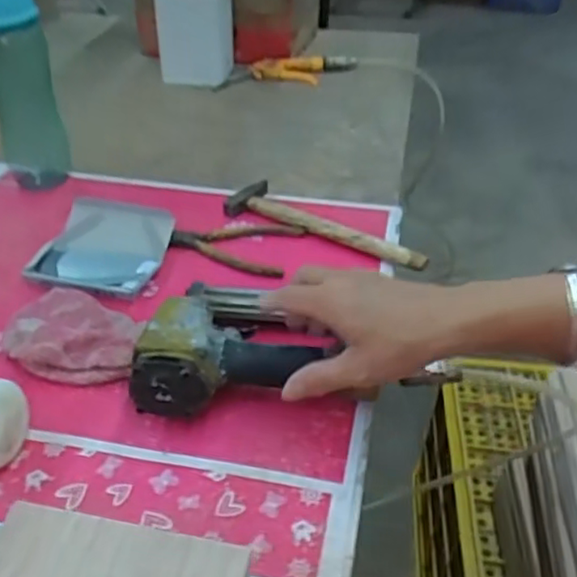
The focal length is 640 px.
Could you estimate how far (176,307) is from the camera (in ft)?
1.742

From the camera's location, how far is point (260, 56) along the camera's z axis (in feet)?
3.972

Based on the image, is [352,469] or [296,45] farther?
[296,45]

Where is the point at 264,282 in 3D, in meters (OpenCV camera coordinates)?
(-0.025, -0.007, 0.661)

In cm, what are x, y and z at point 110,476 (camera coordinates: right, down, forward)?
(-13.0, 13.7, 46.1)

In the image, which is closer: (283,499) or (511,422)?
(283,499)

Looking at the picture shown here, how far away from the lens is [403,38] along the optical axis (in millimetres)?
1335

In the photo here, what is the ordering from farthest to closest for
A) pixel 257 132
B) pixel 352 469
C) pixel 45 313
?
1. pixel 257 132
2. pixel 45 313
3. pixel 352 469

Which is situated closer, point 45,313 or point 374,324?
point 374,324

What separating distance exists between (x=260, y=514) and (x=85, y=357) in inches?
8.24

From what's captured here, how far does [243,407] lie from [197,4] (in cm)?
78.2

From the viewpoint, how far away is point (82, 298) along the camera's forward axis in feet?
1.980

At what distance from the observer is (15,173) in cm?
82.0

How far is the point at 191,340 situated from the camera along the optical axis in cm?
48.6

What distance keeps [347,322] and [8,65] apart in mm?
559

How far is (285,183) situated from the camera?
0.813 m

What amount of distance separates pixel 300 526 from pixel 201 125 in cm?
66.8

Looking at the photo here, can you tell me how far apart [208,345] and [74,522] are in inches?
7.88

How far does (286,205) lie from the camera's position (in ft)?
2.521

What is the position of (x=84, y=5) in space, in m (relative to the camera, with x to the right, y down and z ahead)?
(-0.537, -0.745, 1.692)

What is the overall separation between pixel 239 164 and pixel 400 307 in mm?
549

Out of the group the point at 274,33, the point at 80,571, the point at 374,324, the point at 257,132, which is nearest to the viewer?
the point at 80,571

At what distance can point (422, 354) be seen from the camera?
40.6 cm
